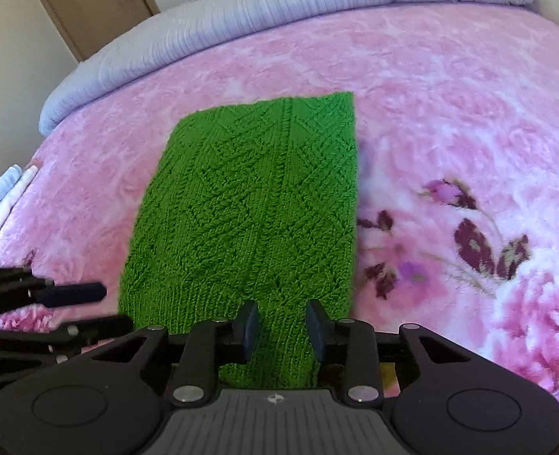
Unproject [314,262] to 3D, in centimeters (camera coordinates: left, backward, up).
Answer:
(-2.1, -17.7, -2.1)

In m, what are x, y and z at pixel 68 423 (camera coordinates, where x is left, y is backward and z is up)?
(0.043, -0.038, -0.039)

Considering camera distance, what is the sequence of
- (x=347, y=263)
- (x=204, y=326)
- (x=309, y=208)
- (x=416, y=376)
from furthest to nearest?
(x=309, y=208) > (x=347, y=263) > (x=204, y=326) > (x=416, y=376)

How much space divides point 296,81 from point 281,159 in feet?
0.932

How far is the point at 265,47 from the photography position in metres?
0.592

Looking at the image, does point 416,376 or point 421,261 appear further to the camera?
point 421,261

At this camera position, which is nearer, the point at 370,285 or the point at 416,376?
the point at 416,376

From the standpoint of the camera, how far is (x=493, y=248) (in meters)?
0.174

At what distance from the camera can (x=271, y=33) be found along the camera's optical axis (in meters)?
0.660

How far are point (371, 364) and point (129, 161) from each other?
48.7 centimetres

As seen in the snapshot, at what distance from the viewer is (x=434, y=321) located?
0.161 meters

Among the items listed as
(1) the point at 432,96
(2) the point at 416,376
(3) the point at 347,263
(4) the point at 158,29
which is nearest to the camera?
(2) the point at 416,376

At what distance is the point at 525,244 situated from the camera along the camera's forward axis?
6.51 inches

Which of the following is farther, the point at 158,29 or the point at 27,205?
the point at 158,29

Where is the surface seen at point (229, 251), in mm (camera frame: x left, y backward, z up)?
(31, -181, -15)

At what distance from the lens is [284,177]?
219mm

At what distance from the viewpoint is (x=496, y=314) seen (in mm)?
147

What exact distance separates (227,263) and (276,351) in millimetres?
62

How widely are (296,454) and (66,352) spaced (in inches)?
5.74

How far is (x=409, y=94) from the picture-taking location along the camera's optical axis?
12.98 inches

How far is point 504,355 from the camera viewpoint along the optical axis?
132 mm

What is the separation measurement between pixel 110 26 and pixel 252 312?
2432 mm

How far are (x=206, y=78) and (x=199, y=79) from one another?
2.0 centimetres
